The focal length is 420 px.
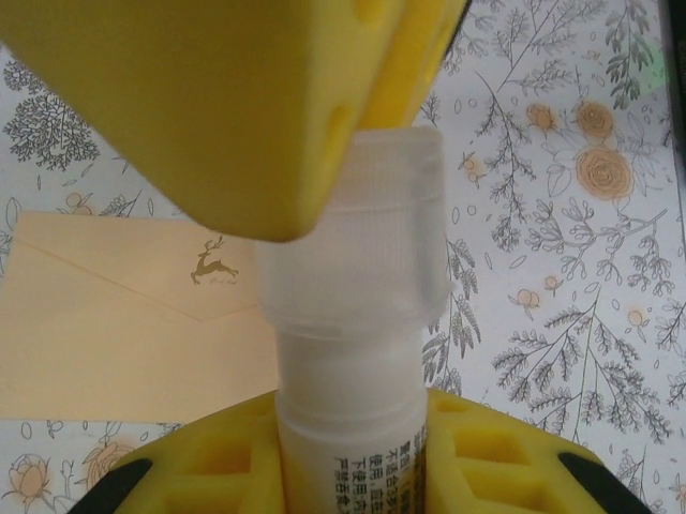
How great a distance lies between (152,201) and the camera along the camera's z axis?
243mm

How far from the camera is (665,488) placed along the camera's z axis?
0.223 m

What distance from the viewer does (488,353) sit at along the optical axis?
0.235m

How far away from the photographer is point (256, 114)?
33 millimetres

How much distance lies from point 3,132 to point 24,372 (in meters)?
0.145

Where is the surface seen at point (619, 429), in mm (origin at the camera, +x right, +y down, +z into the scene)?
(152, 96, 230)

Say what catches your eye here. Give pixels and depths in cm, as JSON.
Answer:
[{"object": "glue stick", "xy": [348, 375], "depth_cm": 6.0}]

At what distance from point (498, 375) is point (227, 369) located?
14.9cm

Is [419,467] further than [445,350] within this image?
No

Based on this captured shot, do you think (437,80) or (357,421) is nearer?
(357,421)

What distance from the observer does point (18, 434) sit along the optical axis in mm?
204

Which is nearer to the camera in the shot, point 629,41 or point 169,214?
point 169,214

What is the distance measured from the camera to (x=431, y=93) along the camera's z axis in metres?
0.281

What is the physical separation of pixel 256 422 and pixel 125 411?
0.566 feet

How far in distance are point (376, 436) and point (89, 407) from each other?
207 mm

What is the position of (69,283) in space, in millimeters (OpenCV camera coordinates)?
(-151, 14, 225)

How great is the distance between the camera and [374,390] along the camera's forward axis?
0.199ft

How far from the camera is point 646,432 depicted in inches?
9.09
